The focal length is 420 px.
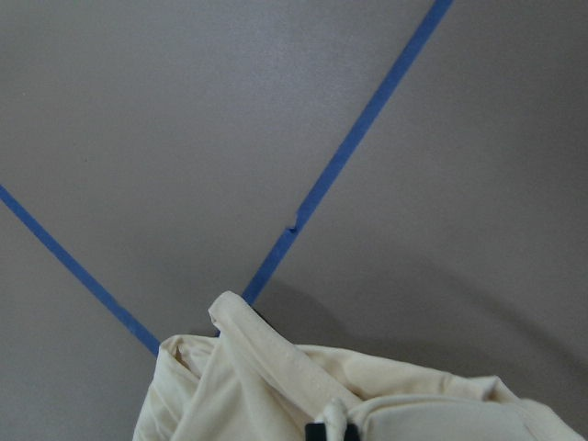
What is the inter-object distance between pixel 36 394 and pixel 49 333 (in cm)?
4.9

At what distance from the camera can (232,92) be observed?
312 millimetres

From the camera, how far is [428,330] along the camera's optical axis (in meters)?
0.245

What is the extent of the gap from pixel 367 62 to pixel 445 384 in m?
0.200

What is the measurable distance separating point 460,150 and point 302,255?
116mm

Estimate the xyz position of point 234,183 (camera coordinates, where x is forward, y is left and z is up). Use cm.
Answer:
(30.2, 4.3, 2.5)

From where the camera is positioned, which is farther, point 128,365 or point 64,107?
point 64,107

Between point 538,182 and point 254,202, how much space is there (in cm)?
17.4

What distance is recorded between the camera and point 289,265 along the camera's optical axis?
0.916ft

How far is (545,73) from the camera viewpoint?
0.242 meters

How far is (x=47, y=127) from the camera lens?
0.377 meters

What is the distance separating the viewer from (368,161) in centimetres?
27.1

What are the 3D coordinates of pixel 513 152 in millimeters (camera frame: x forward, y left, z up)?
(243, -125, 38)

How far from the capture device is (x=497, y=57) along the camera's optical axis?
0.253 metres

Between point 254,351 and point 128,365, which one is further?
point 128,365

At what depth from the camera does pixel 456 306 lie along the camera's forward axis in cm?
24.2

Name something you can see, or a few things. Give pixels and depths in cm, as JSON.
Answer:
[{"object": "fabric", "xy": [277, 394], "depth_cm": 25.0}]

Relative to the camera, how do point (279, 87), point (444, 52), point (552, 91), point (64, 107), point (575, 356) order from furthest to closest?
point (64, 107) > point (279, 87) > point (444, 52) > point (552, 91) > point (575, 356)
